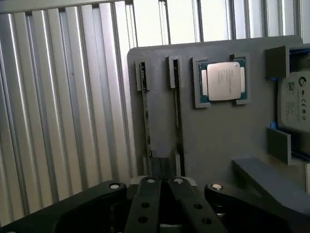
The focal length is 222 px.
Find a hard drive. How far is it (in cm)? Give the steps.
Position in the image: (301, 103)
Edges: (299, 55), (299, 152)
Size in pixels = 152 - 55 = 97 px
True size ≈ 10.1 cm
Distance from the camera = focal length × true size / size in pixels = 222 × 10.1 / 97 = 23.1 cm
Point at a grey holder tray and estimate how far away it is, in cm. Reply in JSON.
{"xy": [221, 132], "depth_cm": 26.7}
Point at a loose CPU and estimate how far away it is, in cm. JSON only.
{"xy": [223, 81], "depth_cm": 24.9}
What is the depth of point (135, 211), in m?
0.080
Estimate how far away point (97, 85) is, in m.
0.273
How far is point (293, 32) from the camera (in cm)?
26.5
